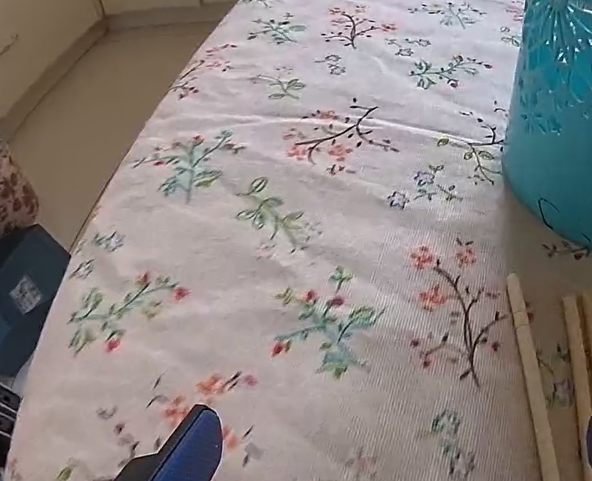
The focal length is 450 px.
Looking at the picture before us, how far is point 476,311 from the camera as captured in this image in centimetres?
15.9

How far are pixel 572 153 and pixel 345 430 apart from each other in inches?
5.11

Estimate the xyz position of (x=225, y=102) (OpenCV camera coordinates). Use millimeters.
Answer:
(-42, -78, 248)

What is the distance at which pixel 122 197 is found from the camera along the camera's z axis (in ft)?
0.70

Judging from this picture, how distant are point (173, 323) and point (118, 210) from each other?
0.233 ft

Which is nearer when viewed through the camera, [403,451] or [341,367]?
[403,451]

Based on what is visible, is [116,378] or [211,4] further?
[211,4]

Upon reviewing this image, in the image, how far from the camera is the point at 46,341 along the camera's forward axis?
171 millimetres

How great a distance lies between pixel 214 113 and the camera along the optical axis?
243 mm

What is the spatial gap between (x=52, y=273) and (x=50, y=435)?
2.276 feet

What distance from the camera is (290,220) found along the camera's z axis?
19.4 cm

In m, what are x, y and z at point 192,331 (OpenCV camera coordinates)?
(-0.040, 0.033, 0.167)

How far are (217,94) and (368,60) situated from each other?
0.09 meters

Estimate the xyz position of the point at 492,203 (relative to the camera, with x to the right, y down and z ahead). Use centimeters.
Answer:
(8.6, -1.7, 18.9)

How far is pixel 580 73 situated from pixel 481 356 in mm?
106

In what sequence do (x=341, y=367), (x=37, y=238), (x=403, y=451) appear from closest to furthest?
(x=403, y=451) → (x=341, y=367) → (x=37, y=238)

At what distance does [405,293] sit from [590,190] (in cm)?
8.4

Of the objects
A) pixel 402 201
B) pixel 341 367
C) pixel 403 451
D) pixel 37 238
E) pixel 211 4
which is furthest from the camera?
pixel 211 4

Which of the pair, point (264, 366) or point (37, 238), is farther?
point (37, 238)

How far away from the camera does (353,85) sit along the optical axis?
247 mm

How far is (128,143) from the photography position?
939 millimetres

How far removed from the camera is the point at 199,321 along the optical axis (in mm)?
170

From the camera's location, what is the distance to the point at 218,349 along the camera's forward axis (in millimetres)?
162
